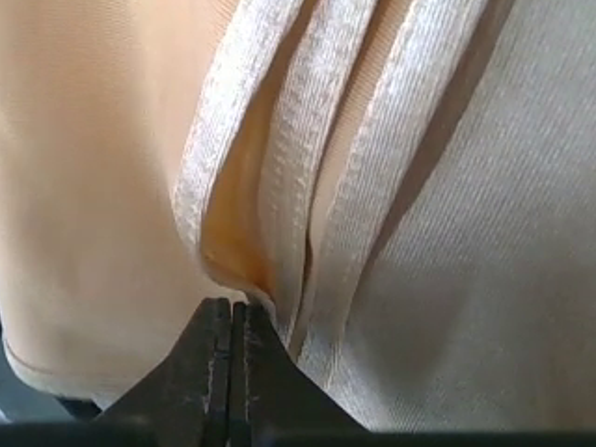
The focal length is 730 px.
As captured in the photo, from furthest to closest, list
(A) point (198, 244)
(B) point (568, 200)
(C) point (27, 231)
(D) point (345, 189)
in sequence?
1. (C) point (27, 231)
2. (A) point (198, 244)
3. (D) point (345, 189)
4. (B) point (568, 200)

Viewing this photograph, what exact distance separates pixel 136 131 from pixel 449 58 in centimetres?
7.2

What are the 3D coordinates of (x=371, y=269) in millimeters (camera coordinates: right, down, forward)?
(11, 7, 116)

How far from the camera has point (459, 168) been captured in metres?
0.096

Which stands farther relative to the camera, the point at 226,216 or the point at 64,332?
the point at 64,332

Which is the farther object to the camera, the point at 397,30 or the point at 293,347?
the point at 293,347

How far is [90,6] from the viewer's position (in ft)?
0.426

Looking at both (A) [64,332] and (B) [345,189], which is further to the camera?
(A) [64,332]

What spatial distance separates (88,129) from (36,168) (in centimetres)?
1.7

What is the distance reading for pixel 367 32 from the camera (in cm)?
9.6

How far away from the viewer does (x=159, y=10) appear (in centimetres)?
12.1

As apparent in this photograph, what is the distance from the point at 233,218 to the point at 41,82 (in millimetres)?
50

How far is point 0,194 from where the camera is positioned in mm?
156

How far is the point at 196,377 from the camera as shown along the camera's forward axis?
98 mm

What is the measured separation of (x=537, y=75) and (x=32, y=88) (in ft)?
0.330

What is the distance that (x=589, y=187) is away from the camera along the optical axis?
8.5 cm

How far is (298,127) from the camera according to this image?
0.362ft

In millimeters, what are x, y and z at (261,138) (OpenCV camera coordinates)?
(-6, -14, 117)

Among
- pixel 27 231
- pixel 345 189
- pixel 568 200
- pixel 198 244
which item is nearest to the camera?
pixel 568 200

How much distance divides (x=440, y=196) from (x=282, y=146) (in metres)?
0.028

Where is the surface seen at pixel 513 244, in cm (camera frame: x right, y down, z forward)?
(2.8, 0.3, 9.6)

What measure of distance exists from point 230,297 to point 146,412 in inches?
2.62

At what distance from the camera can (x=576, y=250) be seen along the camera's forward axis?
9.0 cm
